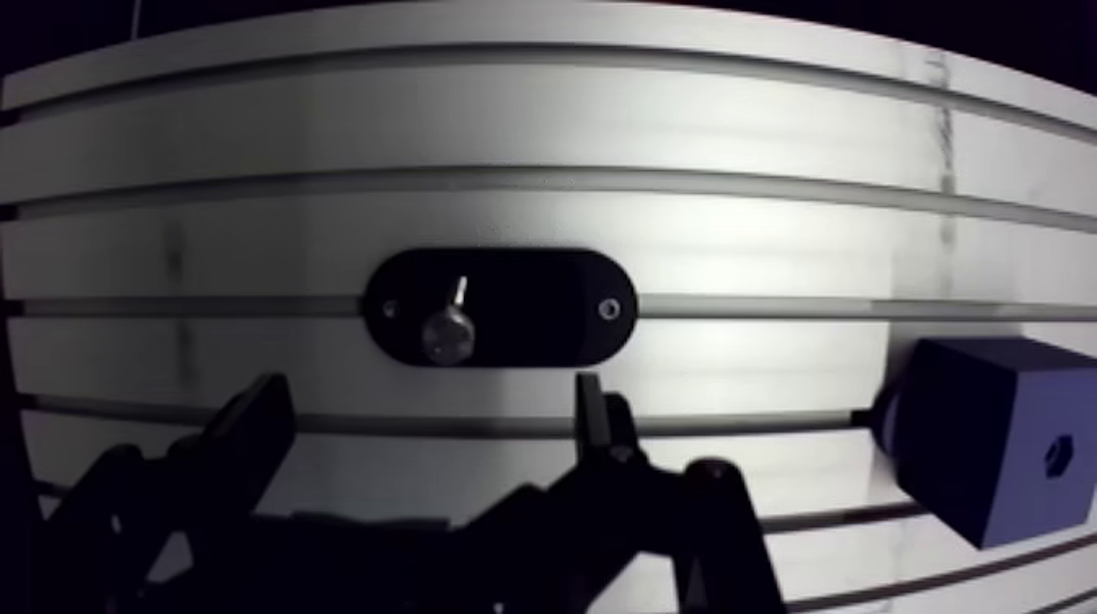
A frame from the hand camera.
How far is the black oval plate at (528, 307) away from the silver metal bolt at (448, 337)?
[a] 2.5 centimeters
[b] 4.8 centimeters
b
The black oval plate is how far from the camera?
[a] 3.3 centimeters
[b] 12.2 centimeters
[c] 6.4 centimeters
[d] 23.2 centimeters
d
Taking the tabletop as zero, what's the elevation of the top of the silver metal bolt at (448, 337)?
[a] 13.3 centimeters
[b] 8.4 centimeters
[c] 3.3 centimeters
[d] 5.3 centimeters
d
